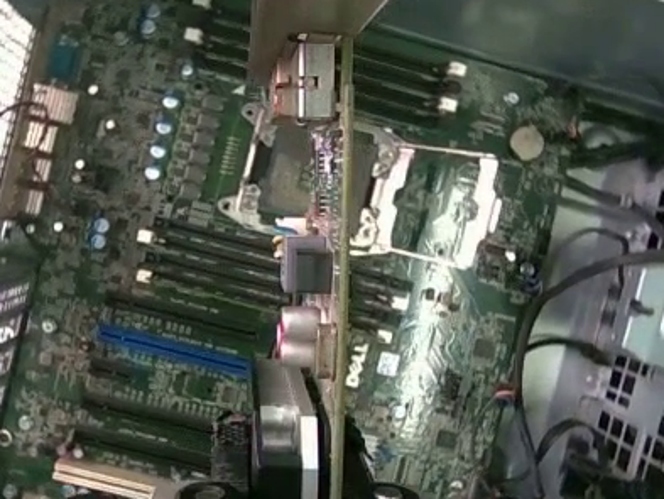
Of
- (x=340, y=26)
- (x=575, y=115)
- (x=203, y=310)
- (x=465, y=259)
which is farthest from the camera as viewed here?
(x=575, y=115)

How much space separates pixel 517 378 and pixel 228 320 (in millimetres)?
172

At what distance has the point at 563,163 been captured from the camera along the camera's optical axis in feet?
1.342

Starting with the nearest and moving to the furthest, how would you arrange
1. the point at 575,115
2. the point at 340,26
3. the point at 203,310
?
the point at 340,26 < the point at 203,310 < the point at 575,115

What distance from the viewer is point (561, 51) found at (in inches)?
13.83

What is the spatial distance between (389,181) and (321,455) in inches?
10.81

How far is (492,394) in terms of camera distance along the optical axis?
1.338 ft

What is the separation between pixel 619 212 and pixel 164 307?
0.921 ft

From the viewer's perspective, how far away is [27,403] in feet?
1.214

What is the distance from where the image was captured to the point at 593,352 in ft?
1.407

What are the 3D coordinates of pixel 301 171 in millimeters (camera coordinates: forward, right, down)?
(382, -18, -45)

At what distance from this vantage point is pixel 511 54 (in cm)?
37.9

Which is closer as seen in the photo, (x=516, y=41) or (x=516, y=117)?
(x=516, y=41)

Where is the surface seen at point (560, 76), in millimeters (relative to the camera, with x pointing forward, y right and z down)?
(396, 130, -99)

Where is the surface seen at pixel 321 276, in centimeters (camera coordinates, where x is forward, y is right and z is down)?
(13.8, -0.2, 0.6)

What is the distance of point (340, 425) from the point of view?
121 mm

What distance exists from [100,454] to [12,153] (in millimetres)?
179

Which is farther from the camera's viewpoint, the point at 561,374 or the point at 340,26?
the point at 561,374

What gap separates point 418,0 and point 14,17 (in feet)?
0.630

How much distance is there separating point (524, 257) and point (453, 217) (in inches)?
1.99

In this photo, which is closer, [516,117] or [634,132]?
[516,117]

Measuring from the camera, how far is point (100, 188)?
0.367 m

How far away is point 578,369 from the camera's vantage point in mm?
429
